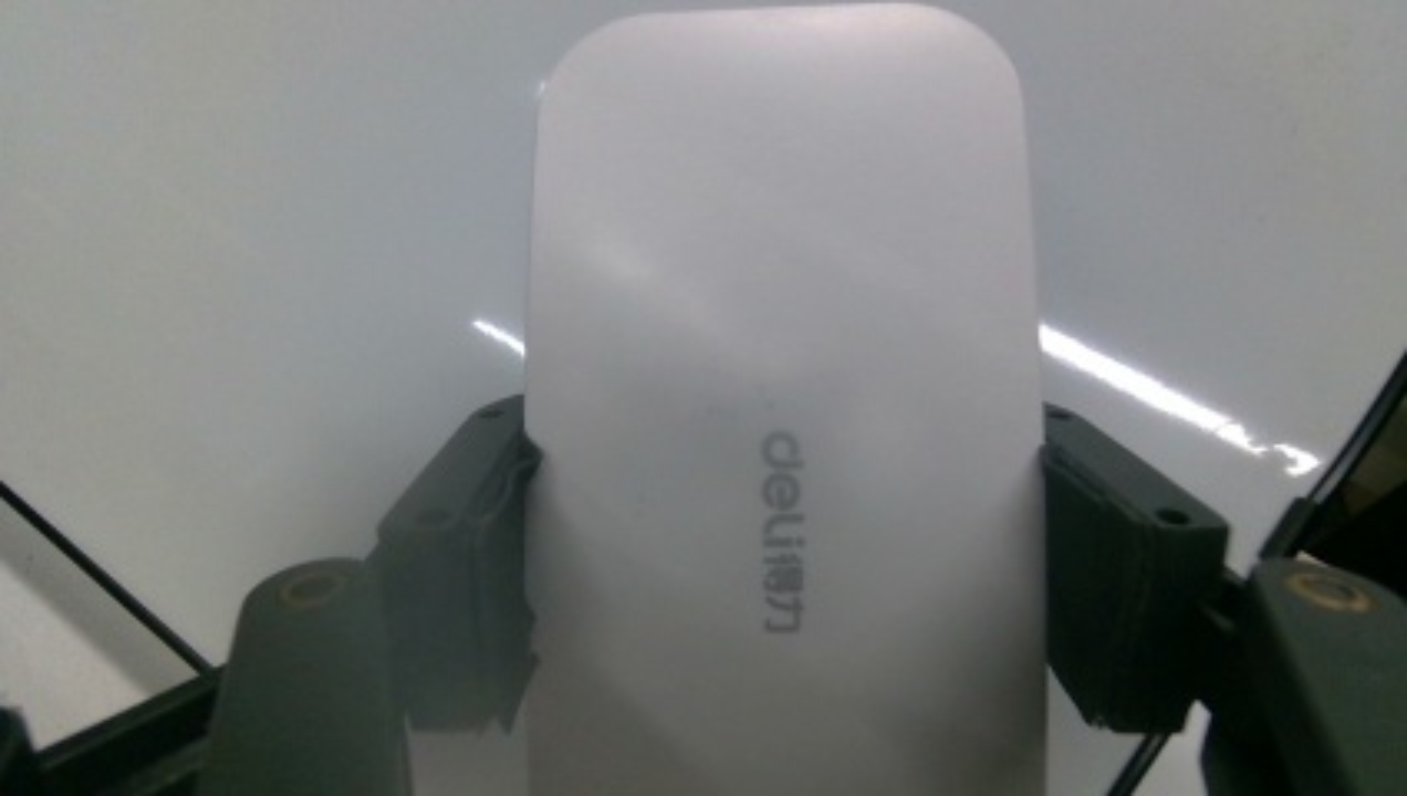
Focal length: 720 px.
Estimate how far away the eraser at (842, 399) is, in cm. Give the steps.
True span ≈ 5.9 cm
Edge pixels: (525, 399), (1040, 399)
Span in the image = 1040 − 525 = 515 px
Depth = focal length × true span / span in the image = 720 × 5.9 / 515 = 8.2 cm
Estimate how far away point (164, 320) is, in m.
0.167
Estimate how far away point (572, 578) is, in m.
0.083
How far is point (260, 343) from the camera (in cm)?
16.2
